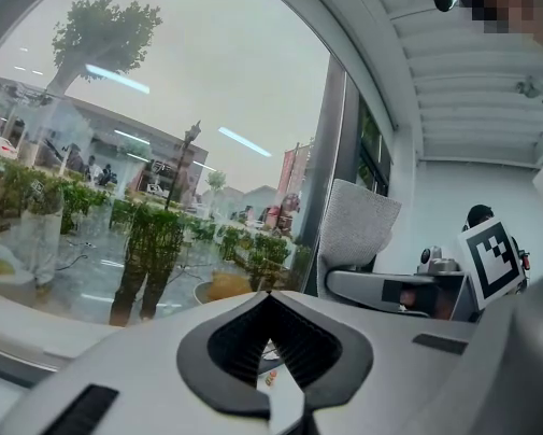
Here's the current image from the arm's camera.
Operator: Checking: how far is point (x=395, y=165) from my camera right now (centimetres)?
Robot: roughly 141.5 centimetres
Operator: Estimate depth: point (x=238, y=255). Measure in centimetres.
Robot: roughly 64.1 centimetres
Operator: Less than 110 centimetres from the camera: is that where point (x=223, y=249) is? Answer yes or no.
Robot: yes
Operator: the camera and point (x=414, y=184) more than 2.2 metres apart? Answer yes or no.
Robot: no
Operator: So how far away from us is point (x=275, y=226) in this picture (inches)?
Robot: roughly 29.1 inches
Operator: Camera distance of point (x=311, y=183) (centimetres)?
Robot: roughly 84.5 centimetres
